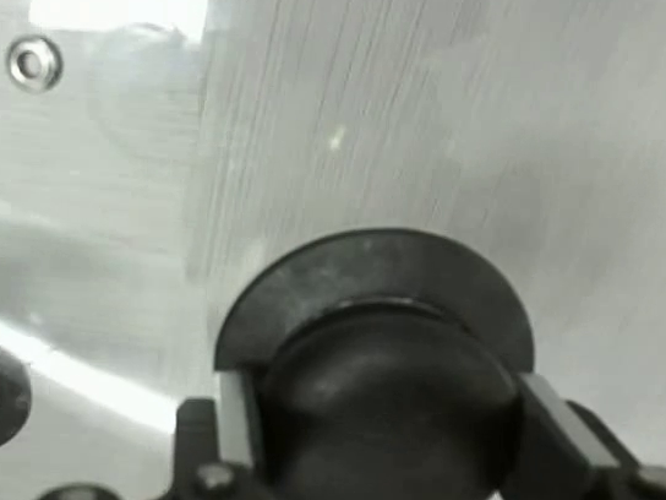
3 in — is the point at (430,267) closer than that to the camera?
no
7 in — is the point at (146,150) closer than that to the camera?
no
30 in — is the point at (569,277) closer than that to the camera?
yes
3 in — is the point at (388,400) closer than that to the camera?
no
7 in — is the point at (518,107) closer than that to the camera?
no
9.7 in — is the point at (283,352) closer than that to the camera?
yes
